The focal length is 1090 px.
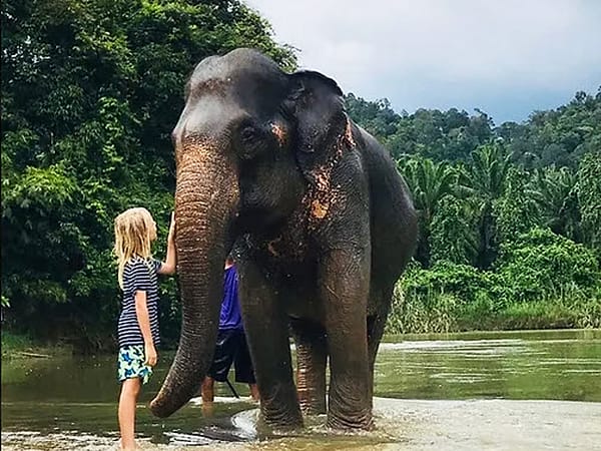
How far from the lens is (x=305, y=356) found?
7586 millimetres

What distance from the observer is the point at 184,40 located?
73.1 feet

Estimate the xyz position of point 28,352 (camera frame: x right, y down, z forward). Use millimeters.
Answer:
(-4473, 2084, 17875)

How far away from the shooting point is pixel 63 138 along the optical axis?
19.7 m

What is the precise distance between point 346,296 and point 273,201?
69 cm

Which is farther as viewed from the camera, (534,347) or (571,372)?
(534,347)

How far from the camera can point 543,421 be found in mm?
6227

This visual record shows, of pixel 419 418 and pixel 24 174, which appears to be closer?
pixel 419 418

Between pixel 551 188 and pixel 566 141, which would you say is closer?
pixel 551 188

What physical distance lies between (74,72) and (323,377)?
45.2 feet

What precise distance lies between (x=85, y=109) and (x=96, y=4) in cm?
249

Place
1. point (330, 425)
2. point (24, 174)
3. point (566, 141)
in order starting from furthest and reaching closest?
point (566, 141), point (24, 174), point (330, 425)

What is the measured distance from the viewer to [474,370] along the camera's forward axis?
12055 millimetres

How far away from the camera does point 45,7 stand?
19734 millimetres

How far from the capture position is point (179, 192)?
16.6 feet

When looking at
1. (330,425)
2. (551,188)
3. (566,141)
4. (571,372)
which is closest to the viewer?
(330,425)

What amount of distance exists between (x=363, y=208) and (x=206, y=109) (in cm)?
122

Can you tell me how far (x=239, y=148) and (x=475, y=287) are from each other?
37.0m

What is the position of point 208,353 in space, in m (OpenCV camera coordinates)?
(-0.42, 0.58, 4.94)

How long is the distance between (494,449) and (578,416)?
1.66 meters

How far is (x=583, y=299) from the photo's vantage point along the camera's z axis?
39.4 m

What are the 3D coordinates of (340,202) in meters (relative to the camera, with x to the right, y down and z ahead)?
(0.22, -0.13, 6.03)

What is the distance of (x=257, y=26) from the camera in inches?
1014
